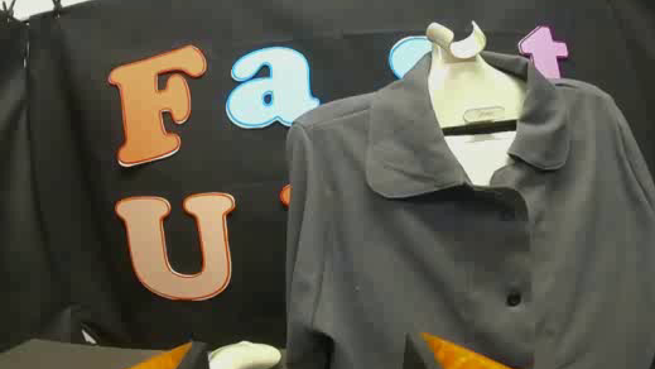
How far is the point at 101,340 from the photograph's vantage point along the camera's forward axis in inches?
41.68

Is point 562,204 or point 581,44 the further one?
point 581,44

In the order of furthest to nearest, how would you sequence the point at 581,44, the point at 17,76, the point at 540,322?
the point at 581,44 > the point at 17,76 > the point at 540,322

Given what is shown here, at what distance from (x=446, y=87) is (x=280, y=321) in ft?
2.896

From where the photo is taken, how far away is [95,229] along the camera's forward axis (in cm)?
105.5

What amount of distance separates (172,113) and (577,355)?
1.078 metres

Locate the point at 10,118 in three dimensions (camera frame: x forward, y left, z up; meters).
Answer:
(0.888, 0.907, 0.207)

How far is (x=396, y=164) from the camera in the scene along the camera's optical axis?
0.401 meters

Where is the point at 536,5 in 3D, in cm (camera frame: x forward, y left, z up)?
(110.6, -71.9, 67.4)

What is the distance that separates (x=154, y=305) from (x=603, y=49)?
1.775 metres

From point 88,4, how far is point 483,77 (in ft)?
3.924

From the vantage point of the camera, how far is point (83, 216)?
1033 mm

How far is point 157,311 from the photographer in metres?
1.083

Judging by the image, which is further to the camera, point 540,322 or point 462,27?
point 462,27

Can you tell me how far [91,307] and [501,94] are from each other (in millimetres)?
1233

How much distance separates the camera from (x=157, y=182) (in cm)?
105.1

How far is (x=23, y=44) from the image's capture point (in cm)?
92.8

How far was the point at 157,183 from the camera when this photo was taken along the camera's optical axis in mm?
1051

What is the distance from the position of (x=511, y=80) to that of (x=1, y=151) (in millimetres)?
1198

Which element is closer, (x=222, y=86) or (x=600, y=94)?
(x=600, y=94)

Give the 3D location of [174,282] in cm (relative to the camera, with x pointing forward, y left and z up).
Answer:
(107.3, 43.1, -32.5)

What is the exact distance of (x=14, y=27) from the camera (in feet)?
2.892

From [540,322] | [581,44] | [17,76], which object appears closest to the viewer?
[540,322]
